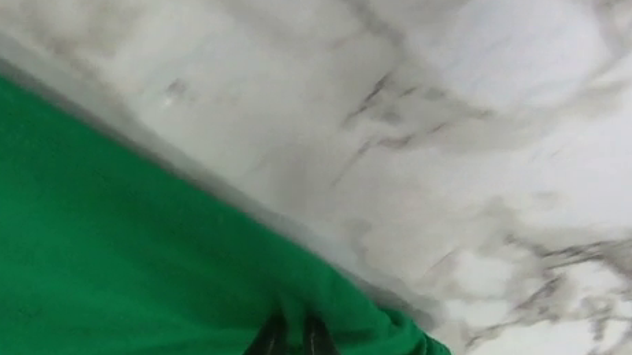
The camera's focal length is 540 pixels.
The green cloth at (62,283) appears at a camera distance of 13 cm.
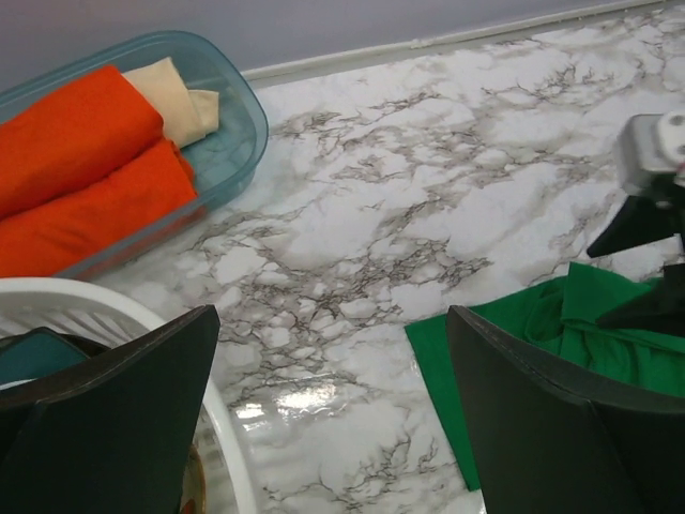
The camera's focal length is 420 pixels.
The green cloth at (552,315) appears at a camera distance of 44 cm.
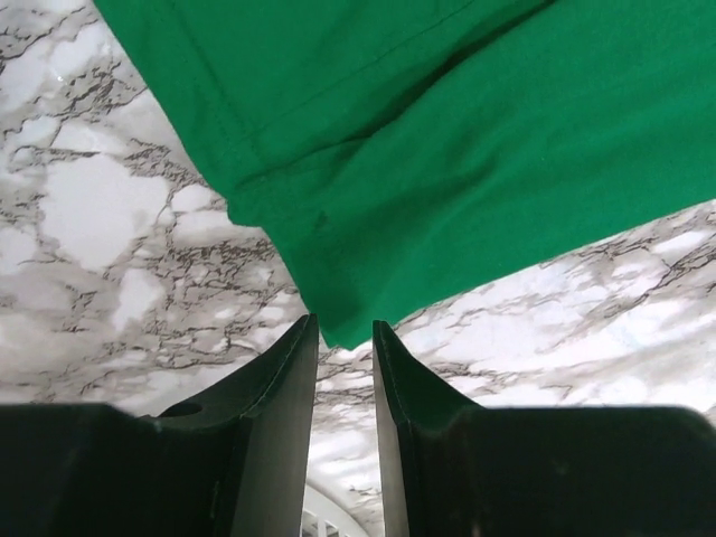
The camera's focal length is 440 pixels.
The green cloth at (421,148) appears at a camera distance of 15 cm.
